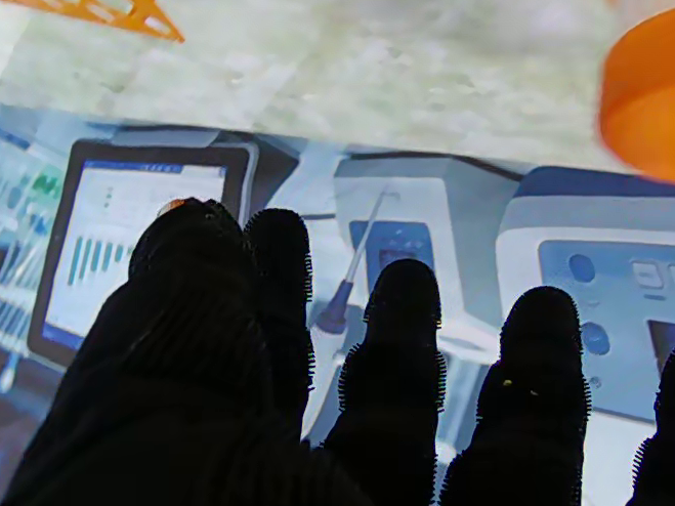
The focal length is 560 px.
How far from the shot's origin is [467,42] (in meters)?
0.308

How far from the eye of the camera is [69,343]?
2.761 ft

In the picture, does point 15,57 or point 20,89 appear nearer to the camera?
point 15,57

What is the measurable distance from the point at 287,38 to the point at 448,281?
1.089 ft

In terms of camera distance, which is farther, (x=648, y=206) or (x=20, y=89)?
(x=20, y=89)

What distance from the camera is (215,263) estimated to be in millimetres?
83

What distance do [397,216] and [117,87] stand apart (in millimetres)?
348

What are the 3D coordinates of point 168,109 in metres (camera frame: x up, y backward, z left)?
(0.163, -0.641, 0.190)

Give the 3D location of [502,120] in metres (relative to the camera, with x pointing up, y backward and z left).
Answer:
(0.093, -0.386, -0.116)

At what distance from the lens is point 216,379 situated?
2.77 inches

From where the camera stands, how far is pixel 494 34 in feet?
0.950

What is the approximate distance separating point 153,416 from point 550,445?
76 mm

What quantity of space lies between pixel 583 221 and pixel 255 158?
453 mm

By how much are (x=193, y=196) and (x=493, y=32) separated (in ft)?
2.045

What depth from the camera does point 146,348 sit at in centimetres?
7.2

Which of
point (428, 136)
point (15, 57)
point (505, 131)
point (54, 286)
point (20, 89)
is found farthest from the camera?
point (54, 286)

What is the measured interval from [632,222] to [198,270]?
0.564m

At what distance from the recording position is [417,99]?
39.8 centimetres

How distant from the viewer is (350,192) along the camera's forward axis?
71.2 centimetres

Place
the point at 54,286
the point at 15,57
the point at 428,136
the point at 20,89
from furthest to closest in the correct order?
the point at 54,286
the point at 20,89
the point at 15,57
the point at 428,136

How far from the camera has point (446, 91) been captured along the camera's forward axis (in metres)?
0.373

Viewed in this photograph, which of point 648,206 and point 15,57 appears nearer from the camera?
point 648,206

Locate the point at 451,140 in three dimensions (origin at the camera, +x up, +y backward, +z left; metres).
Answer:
(0.091, -0.449, -0.092)
